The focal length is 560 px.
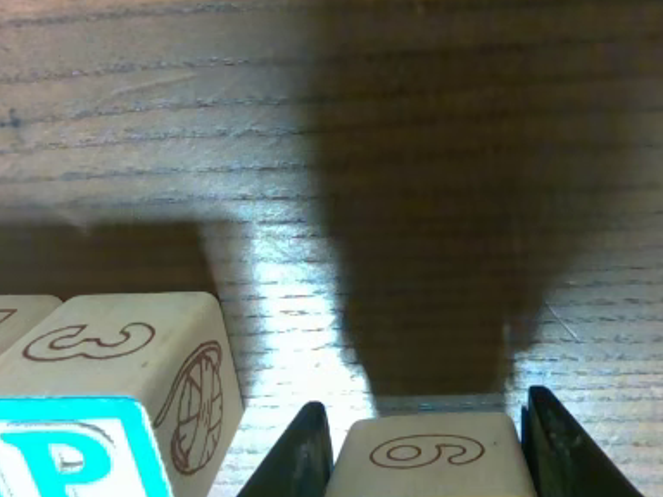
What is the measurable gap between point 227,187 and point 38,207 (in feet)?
0.11

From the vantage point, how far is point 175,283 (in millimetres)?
109

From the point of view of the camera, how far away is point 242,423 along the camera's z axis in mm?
120

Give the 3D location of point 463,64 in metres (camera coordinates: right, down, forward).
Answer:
(0.020, -0.028, 0.084)

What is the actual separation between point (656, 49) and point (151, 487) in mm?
100

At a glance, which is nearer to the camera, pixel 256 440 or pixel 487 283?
pixel 487 283

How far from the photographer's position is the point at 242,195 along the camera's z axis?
99 millimetres

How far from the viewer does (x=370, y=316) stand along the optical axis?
105mm

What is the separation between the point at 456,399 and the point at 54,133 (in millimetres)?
87

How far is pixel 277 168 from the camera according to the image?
0.10m

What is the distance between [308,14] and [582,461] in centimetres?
7.3

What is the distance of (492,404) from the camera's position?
0.11 metres

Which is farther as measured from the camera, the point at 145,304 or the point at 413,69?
the point at 145,304

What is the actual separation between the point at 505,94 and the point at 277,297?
0.178 ft

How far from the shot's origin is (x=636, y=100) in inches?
3.19

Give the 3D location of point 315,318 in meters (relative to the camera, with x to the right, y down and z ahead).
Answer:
(-0.003, 0.013, 0.107)

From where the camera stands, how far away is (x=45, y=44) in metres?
0.10

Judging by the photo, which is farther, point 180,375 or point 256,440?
point 256,440

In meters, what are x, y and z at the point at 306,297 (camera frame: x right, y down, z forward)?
(-0.004, 0.009, 0.105)

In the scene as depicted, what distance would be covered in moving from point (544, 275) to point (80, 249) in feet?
0.28

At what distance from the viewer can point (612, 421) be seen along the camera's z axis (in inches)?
4.12
